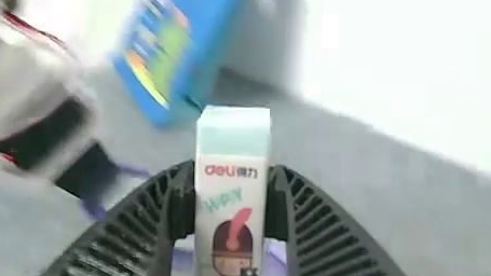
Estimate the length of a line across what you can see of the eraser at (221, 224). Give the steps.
Physical span ≈ 1.7 cm
Endpoints: (196, 223), (264, 226)
Apparent span = √((264 − 196)² + (226 − 223)²) = 68 px
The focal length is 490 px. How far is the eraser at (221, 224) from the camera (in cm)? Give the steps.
Distance = focal length × physical span ÷ apparent span = 490 × 1.7 ÷ 68 = 12.2 cm
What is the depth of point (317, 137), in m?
0.57
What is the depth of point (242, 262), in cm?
12.0
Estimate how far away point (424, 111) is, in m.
0.55
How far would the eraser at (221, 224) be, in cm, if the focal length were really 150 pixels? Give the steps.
Distance = focal length × physical span ÷ apparent span = 150 × 1.7 ÷ 68 = 3.8 cm
